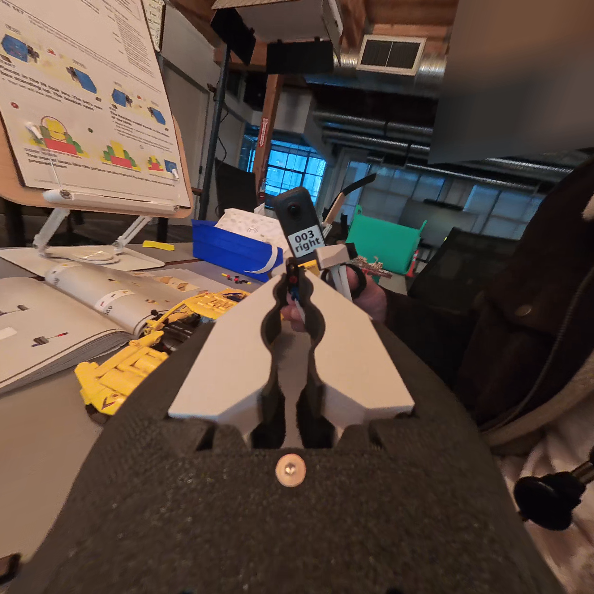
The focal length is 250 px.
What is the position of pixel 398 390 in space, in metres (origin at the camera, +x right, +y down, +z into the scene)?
(0.028, 0.026, 0.070)

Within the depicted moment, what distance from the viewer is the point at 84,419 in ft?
0.66

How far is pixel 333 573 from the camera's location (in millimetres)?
38

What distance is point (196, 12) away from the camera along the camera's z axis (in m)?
3.66

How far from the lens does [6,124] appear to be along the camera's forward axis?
0.31m

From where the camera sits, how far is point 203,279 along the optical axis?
56.1cm

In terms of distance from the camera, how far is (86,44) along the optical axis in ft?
1.31

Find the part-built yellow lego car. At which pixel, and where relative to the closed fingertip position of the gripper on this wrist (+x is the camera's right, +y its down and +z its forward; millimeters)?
(144,353), offset (-139, 66, 75)

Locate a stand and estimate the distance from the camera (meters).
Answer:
(178, 148), 0.554 meters

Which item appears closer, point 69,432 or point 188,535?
point 188,535

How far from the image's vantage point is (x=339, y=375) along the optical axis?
7.4cm

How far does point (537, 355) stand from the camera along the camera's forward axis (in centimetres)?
24.5

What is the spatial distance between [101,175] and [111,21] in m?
0.30

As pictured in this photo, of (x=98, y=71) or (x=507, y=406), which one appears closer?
(x=507, y=406)

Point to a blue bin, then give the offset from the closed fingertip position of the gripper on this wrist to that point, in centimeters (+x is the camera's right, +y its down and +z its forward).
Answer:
[231,247], offset (-17.1, -11.5, 49.9)

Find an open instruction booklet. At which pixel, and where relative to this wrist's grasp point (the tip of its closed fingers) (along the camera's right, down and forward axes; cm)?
[64,315], offset (-26.2, 3.5, 12.8)

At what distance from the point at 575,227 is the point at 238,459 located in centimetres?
36.0

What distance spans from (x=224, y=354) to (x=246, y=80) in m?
6.63

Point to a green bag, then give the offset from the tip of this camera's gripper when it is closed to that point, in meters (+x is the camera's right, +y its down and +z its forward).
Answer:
(382,241), offset (0.493, -0.307, 1.283)

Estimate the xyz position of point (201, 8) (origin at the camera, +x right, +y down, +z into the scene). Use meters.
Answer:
(-1.409, -4.255, 3.680)

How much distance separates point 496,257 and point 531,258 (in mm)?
1043

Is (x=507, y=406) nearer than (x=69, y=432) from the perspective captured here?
No
